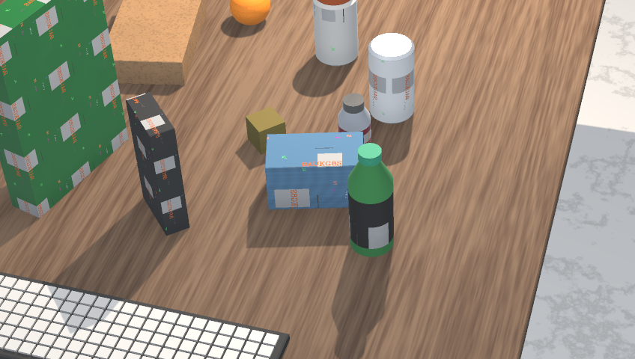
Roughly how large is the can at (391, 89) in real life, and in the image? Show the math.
Physical span ≈ 13.2 cm
Endpoints: (391, 33), (391, 123)
Apparent span = 123 - 33 = 90 px
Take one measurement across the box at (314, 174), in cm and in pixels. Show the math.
Physical span ≈ 10.2 cm
Endpoints: (313, 133), (315, 208)
Apparent span = sqrt((315 - 313)^2 + (208 - 133)^2) = 75 px
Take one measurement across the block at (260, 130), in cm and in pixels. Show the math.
Physical span ≈ 5.8 cm
Endpoints: (249, 140), (278, 115)
Apparent span = sqrt((278 - 249)^2 + (140 - 115)^2) = 38 px
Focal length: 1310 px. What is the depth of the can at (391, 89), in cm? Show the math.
Depth = focal length * physical span / apparent span = 1310 * 13.2 / 90 = 192.1 cm
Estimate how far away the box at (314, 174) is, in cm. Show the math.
Depth = focal length * physical span / apparent span = 1310 * 10.2 / 75 = 178.2 cm
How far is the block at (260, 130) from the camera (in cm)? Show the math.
Depth = focal length * physical span / apparent span = 1310 * 5.8 / 38 = 199.9 cm
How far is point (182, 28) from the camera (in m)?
2.053
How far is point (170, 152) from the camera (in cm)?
168.0
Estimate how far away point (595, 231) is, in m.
2.591
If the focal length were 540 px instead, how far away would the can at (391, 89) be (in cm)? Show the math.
Depth = focal length * physical span / apparent span = 540 * 13.2 / 90 = 79.2 cm
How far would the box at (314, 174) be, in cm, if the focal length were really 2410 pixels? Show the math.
Depth = focal length * physical span / apparent span = 2410 * 10.2 / 75 = 327.8 cm
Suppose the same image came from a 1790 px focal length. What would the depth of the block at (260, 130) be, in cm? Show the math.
Depth = focal length * physical span / apparent span = 1790 * 5.8 / 38 = 273.2 cm
